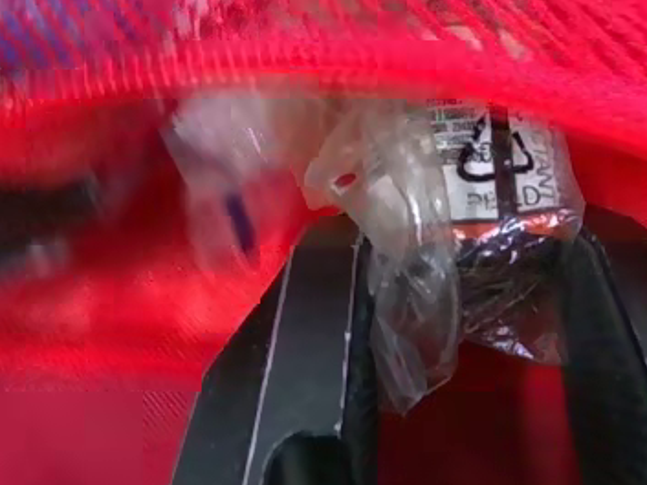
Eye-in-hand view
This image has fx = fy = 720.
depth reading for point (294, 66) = 7.9 centimetres
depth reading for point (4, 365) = 11.1 centimetres
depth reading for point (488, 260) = 7.7 centimetres
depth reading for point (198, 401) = 6.5 centimetres
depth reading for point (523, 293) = 8.0 centimetres
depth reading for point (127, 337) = 11.1 centimetres
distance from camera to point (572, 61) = 7.9 centimetres
